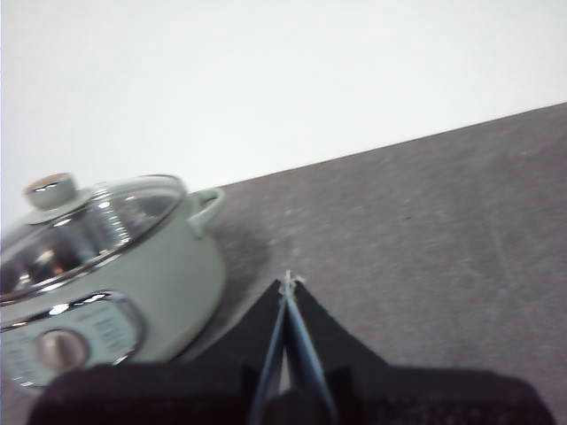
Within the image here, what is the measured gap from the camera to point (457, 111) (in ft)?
2.31

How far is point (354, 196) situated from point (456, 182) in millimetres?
144

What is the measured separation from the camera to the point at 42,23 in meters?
0.70

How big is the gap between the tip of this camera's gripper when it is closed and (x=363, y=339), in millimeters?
251

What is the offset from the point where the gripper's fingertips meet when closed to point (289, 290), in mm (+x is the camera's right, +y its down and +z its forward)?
(0, -2, -15)

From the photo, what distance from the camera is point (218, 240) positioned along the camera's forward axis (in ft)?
2.01

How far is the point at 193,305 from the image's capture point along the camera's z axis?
394 mm

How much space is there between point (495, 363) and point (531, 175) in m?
0.31

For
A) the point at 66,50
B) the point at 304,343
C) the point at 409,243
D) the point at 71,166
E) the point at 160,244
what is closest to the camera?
the point at 304,343

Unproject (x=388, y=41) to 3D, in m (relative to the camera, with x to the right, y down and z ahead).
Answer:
(0.161, -0.281, 0.662)

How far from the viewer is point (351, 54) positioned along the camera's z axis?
2.225 ft

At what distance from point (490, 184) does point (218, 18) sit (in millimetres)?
503

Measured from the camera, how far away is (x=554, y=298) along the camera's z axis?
1.110ft

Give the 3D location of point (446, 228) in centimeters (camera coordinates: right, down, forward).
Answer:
(18.2, 2.1, 46.9)

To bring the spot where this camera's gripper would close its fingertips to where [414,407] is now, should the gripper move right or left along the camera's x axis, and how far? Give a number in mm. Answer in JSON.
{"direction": "right", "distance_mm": 17}

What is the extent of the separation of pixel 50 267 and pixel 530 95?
761mm

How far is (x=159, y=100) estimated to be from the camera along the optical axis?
751 mm

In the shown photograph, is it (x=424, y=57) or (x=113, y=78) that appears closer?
(x=424, y=57)

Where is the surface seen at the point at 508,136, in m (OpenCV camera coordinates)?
(0.345, -0.118, 0.634)

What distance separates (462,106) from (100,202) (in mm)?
597

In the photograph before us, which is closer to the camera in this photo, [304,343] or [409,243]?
[304,343]

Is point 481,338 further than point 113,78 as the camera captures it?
No

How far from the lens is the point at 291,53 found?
68.8 cm

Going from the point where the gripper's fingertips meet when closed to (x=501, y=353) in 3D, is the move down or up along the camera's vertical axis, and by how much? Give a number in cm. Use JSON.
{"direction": "down", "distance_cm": 8.4}

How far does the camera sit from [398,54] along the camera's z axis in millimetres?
670

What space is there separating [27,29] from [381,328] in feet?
2.57

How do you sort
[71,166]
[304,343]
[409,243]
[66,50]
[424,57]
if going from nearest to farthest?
[304,343] < [409,243] < [424,57] < [66,50] < [71,166]
